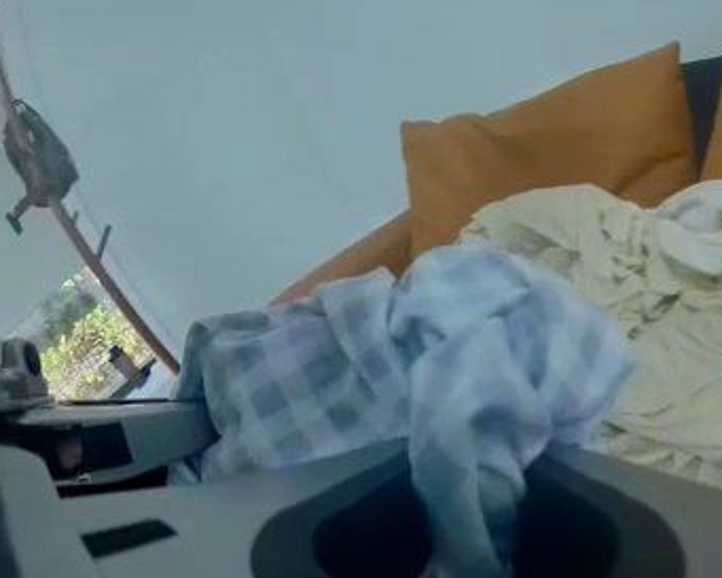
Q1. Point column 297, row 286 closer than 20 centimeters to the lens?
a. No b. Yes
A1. a

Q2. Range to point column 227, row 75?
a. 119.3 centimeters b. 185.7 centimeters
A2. a

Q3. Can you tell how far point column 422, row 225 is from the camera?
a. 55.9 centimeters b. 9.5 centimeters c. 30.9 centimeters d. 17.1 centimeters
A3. a

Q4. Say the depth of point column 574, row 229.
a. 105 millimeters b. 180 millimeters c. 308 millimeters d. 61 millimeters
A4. c

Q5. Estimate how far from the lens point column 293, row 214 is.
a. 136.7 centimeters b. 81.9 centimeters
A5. a

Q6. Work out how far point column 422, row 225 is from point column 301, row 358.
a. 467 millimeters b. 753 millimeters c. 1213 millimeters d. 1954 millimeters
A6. a

